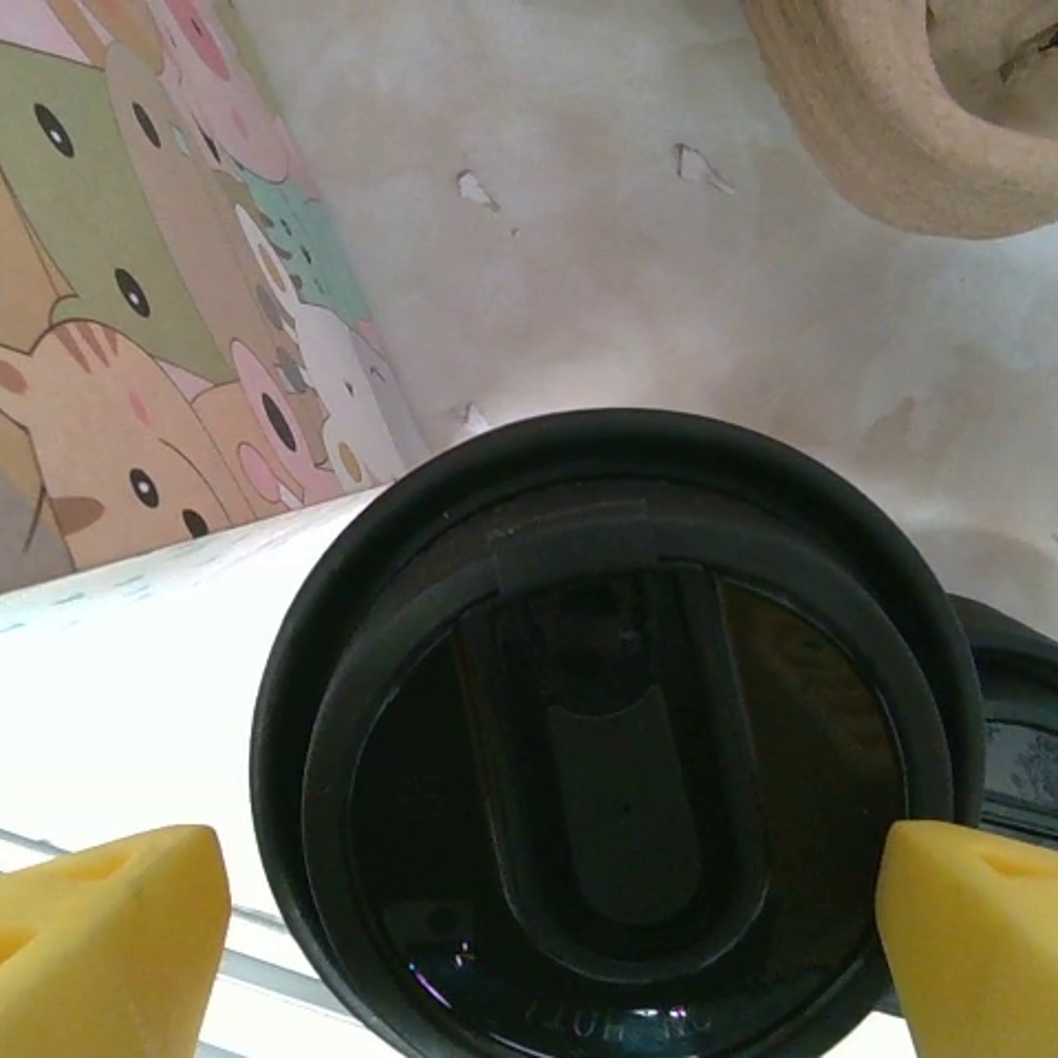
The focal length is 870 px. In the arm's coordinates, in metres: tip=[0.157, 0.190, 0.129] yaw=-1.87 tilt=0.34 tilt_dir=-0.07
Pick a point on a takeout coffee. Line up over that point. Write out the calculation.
Takeout coffee: pixel (616, 752)
Where the gripper would land: (558, 840)
Error right in the picture ≈ 0.006 m
Error up in the picture ≈ 0.010 m
Picture right, in the arm's axes = (cos(yaw), sin(yaw)) = (cos(-1.87), sin(-1.87)) = (-0.295, -0.956)
Picture up, in the arm's axes = (-sin(yaw), cos(yaw)) = (0.956, -0.295)
Move = error right * picture right + error up * picture up = 0.006 * (-0.295, -0.956) + 0.010 * (0.956, -0.295) = (0.008, -0.009) m
New position = tip + move = (0.157, 0.190) + (0.008, -0.009) = (0.165, 0.181) m
Length of the move = sqrt(0.008^2 + (-0.009)^2) = 0.012 m
Lined up to begin with (within 0.02 m)? 0.012 < 0.02, so yes
